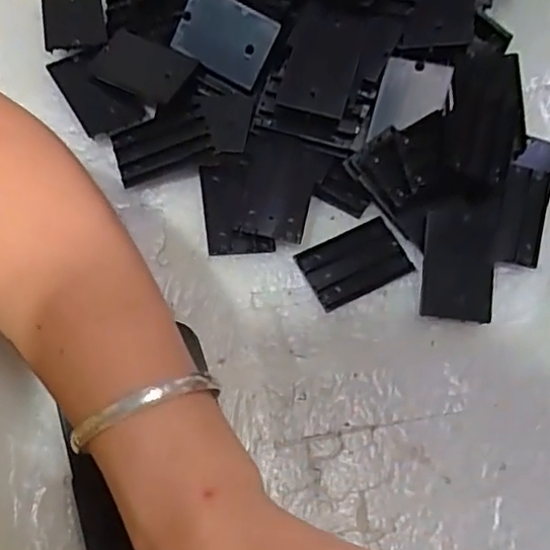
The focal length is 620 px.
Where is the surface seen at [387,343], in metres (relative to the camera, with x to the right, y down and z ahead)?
(0.056, 0.036, 0.324)

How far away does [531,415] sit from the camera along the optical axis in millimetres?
315

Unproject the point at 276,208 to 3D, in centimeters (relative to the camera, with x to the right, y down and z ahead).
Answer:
(-0.1, -3.4, 34.0)

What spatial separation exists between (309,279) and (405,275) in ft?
0.168

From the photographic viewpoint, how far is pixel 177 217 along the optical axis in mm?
341

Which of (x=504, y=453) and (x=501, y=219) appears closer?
(x=504, y=453)

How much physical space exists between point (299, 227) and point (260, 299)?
45 mm

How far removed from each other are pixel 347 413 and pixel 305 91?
17.2 centimetres

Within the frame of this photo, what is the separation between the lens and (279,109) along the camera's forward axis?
35.1 centimetres

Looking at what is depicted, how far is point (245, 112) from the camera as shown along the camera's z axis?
1.176ft

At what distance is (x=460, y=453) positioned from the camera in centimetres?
30.1

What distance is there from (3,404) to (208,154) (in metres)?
0.171

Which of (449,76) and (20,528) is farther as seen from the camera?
(449,76)

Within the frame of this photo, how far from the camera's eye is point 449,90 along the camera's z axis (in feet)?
1.201

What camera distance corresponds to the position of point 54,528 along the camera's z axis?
262 millimetres

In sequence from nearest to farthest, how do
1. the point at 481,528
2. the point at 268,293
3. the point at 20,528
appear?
1. the point at 20,528
2. the point at 481,528
3. the point at 268,293

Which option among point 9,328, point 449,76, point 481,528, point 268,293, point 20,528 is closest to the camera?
point 9,328

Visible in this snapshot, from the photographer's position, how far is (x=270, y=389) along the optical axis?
0.305 metres

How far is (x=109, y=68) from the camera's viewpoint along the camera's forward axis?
367mm

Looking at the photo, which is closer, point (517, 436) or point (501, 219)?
point (517, 436)

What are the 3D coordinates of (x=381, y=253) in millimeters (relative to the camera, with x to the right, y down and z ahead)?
(55, -10, 343)

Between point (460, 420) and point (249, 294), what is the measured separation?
12.2 centimetres

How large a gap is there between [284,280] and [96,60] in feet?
0.562
